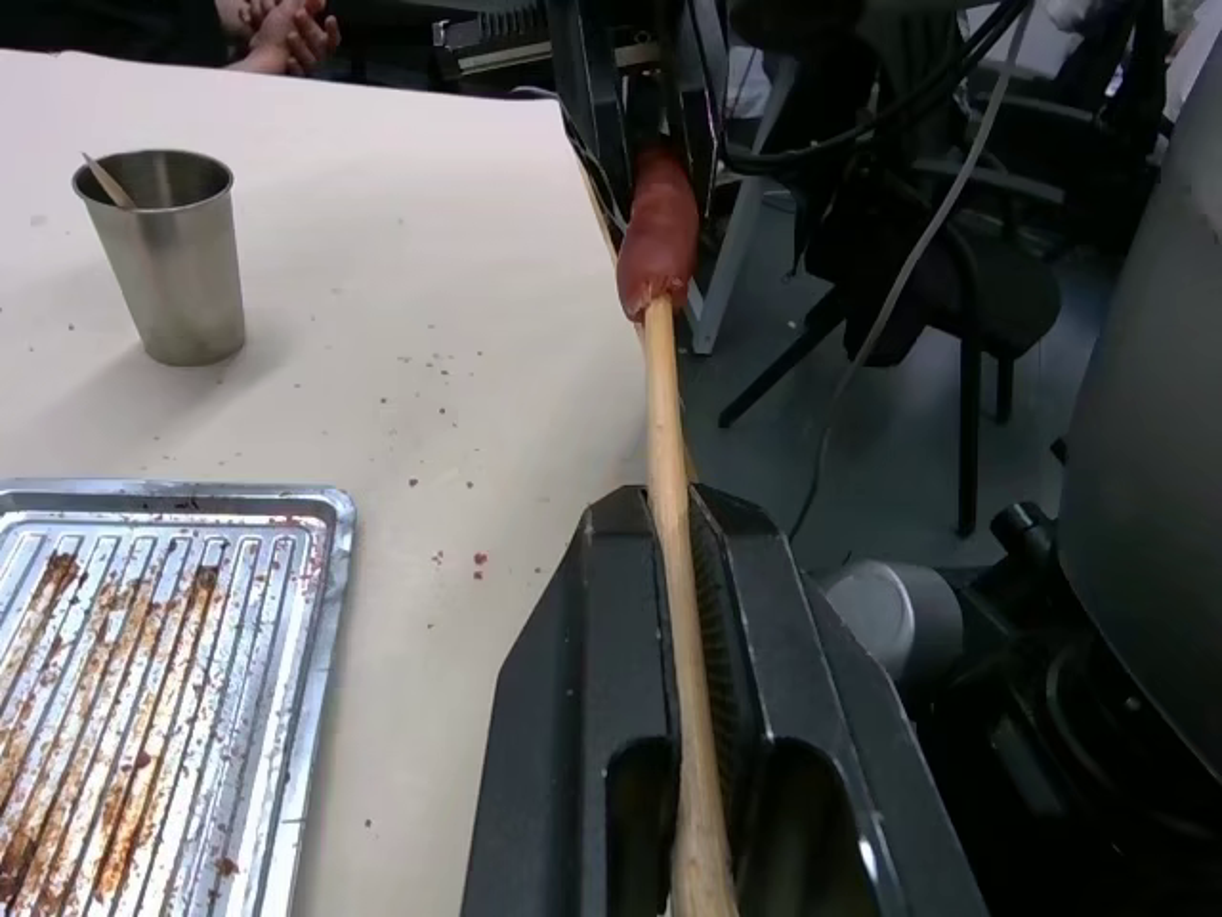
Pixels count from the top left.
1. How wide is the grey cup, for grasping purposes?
5.5 cm
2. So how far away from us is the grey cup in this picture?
32.5 cm
